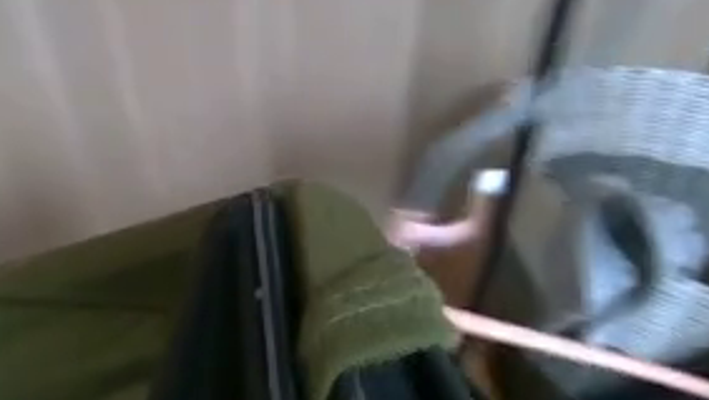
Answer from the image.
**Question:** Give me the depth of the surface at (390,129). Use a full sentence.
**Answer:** The depth at the surface at (390,129) is 44.0 inches.

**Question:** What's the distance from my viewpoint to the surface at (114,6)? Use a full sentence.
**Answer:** The range from the camera to the surface at (114,6) is 30.9 inches.

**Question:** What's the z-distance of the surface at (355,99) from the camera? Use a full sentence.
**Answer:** The surface at (355,99) lies at roughly 42.0 inches from the camera.

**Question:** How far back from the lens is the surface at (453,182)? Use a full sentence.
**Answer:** The distance from the camera to the surface at (453,182) is 52.9 inches.

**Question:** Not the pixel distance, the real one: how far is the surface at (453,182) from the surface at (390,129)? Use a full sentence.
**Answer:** The Euclidean distance from the surface at (453,182) to the surface at (390,129) measures 10.2 inches.

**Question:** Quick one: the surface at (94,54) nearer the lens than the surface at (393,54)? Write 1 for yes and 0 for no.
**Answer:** 1

